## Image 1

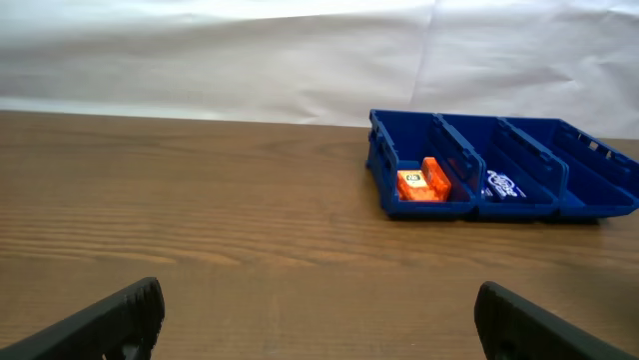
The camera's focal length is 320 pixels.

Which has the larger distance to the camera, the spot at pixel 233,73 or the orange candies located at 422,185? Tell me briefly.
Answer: The spot at pixel 233,73 is the more distant one.
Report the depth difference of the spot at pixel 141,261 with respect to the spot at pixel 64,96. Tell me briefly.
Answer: About -25.7 cm.
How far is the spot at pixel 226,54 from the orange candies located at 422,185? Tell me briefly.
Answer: The distance is about 37.5 cm.
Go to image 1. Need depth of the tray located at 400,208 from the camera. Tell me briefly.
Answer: I'd say 36.5 cm.
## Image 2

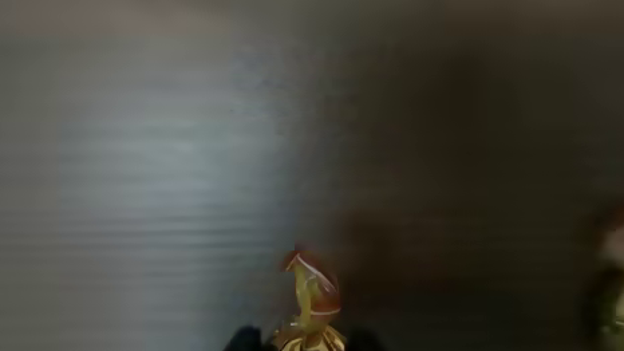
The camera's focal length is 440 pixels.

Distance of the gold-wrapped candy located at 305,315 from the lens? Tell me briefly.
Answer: Roughly 8.0 cm from the viewpoint.
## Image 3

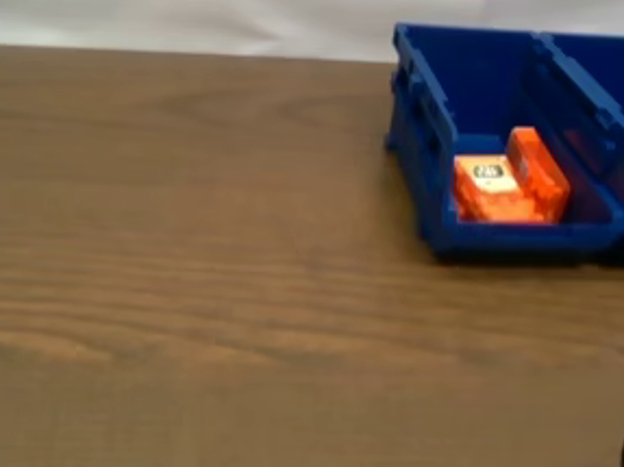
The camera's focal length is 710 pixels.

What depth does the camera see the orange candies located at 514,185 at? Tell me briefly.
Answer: Roughly 40.1 cm.
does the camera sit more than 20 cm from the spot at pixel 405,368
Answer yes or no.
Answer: Yes
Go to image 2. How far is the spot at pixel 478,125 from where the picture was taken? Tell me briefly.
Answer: Looks like 11.0 cm.
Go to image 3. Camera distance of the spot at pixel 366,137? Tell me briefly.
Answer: 50.0 cm or so.
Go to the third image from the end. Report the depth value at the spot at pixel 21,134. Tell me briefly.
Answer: Around 50.5 cm.
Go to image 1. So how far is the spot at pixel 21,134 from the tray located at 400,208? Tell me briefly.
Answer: I get 58.5 cm.
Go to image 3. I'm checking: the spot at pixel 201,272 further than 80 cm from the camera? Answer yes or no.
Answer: No
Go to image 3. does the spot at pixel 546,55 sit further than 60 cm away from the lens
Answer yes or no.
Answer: No
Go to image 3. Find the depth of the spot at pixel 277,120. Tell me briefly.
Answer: It's roughly 50.9 cm from the lens.
